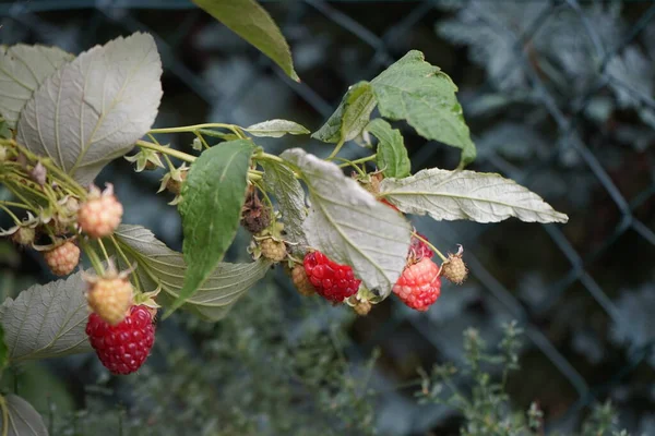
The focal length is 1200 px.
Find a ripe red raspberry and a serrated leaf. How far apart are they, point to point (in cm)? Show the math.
Ripe red raspberry: pixel (122, 340), depth ≈ 36.5 cm
Serrated leaf: pixel (467, 196), depth ≈ 36.4 cm
Gap across the image ≈ 11.4 cm
Depth gap = 36.5 - 36.4 = 0.1 cm
Straight-line distance = √(gap across the image² + depth gap²) = √(11.4² + 0.1²) = 11.4 cm
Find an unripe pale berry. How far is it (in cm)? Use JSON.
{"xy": [99, 214], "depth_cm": 32.1}
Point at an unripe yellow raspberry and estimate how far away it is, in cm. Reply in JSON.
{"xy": [110, 298], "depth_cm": 32.8}
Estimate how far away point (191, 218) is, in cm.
33.7
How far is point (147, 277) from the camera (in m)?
0.393
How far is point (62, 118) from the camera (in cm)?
34.3
